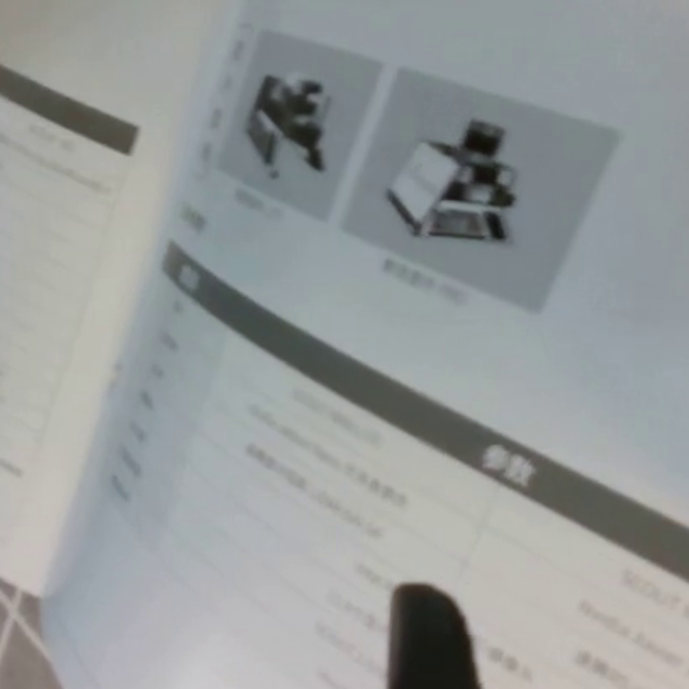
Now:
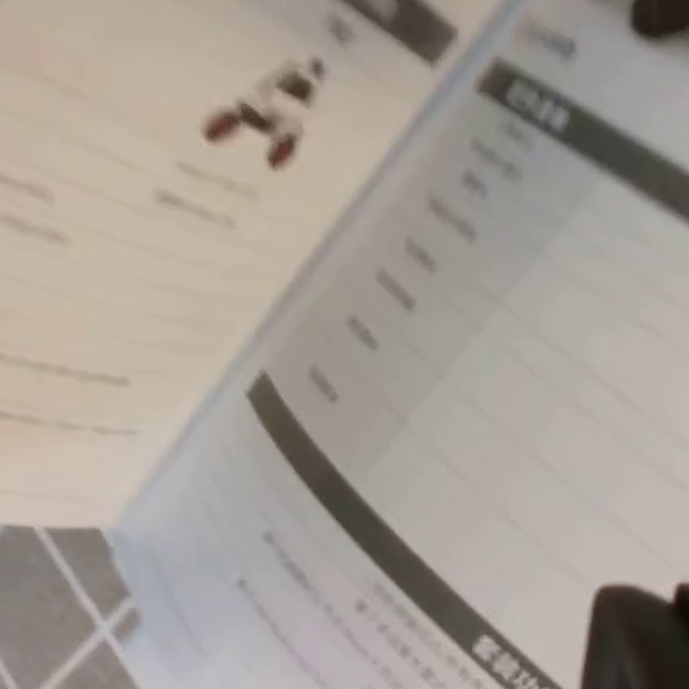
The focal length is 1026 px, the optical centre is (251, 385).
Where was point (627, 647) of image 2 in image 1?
on the gripper
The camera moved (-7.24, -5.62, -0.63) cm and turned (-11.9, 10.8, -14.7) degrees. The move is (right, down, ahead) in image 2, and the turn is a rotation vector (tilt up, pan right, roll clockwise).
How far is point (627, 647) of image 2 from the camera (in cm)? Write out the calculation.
In image 1: it moves with the camera, so can't triangulate
Estimated depth: about 10.0 cm
